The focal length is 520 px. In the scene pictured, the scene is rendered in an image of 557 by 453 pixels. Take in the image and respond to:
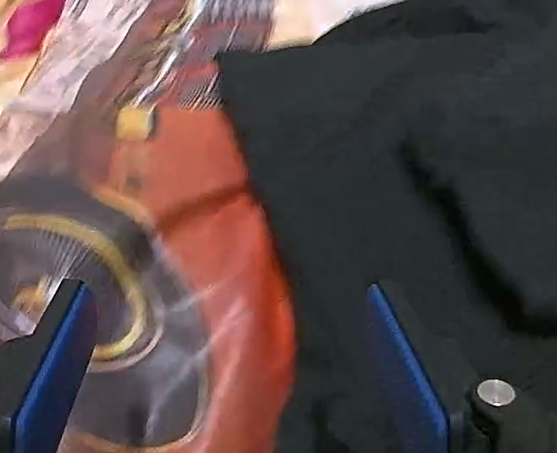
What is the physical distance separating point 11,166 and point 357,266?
7.47 inches

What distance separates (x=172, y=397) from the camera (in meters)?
0.213

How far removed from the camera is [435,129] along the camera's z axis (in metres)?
0.275

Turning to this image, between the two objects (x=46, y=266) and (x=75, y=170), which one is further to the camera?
(x=75, y=170)

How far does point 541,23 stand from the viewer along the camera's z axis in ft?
1.076

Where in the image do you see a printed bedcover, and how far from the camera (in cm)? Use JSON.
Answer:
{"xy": [163, 137], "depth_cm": 28.7}

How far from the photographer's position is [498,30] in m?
0.322

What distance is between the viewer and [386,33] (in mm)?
321

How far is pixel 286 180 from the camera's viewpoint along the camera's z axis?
25.8cm

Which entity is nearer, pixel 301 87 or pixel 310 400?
pixel 310 400

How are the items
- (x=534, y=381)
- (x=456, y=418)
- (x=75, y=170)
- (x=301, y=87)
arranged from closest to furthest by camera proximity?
(x=456, y=418), (x=534, y=381), (x=75, y=170), (x=301, y=87)

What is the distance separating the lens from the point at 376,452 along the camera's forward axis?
200mm

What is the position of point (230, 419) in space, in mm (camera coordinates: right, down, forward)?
(-19, 83, 213)

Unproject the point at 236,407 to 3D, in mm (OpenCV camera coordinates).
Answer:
(-17, 79, 215)

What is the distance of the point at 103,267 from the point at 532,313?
0.196 metres

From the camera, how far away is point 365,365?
8.43 inches

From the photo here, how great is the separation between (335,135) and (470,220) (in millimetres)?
84

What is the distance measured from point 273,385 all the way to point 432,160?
138 millimetres
